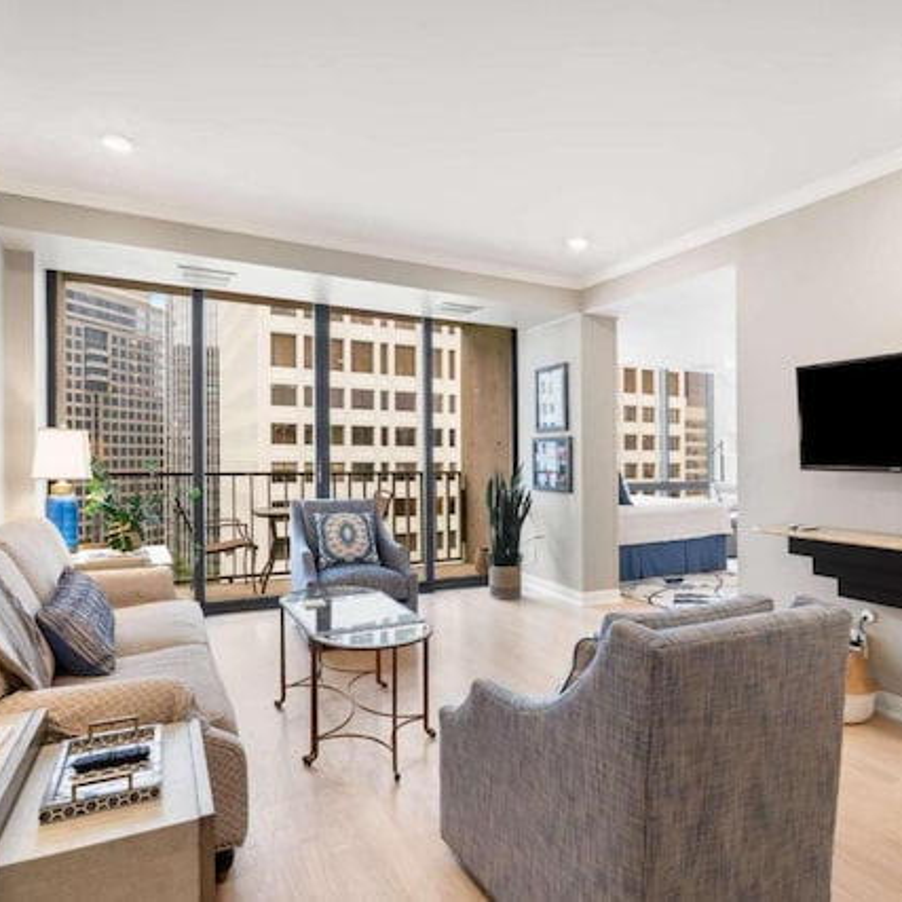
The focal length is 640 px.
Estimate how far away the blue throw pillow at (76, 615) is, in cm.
216.4
